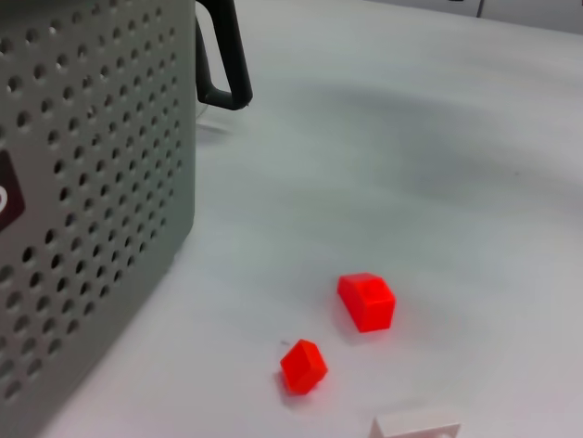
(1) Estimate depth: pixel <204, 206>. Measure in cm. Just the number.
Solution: 34.8
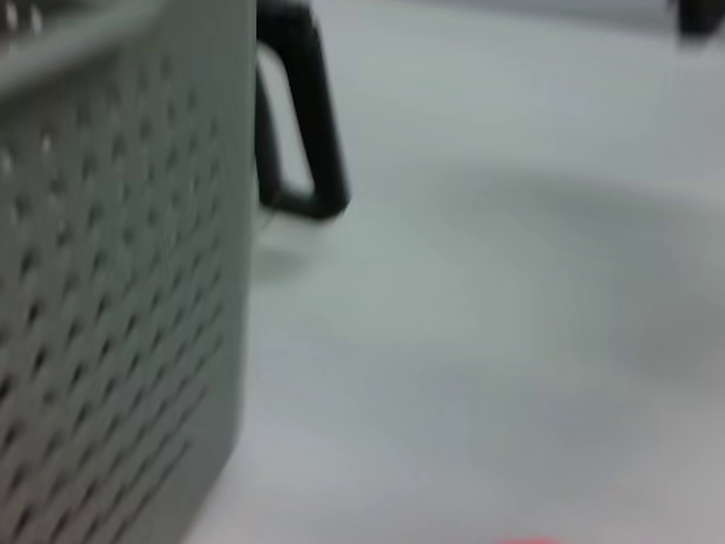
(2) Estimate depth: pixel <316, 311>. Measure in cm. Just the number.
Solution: 39.6
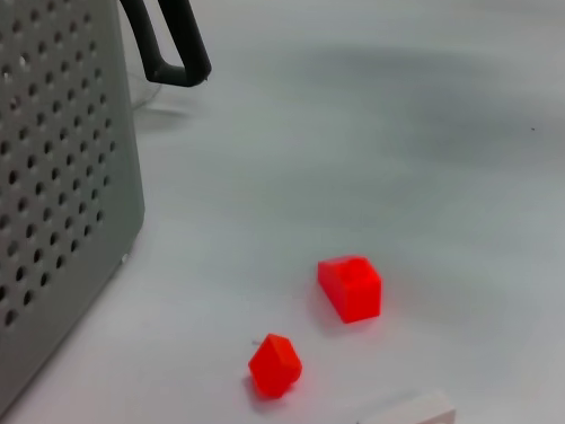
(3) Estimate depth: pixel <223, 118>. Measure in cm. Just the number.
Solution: 44.0
